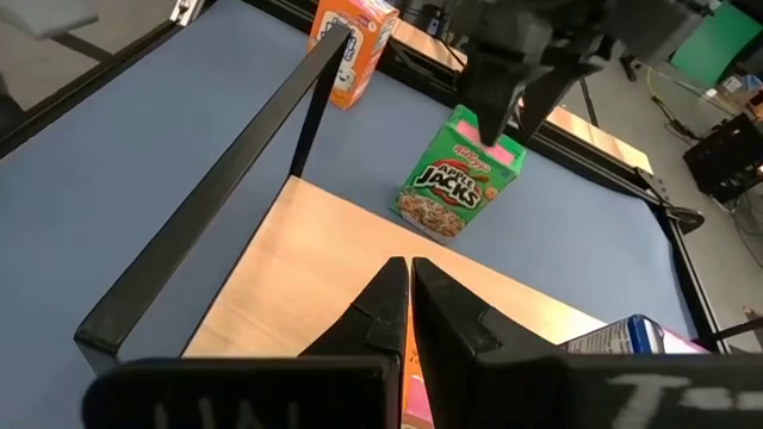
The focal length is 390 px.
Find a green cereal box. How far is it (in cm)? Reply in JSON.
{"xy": [465, 171], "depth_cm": 33.8}
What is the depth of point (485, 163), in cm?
32.6
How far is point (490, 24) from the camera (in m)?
0.221
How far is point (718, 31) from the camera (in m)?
3.950
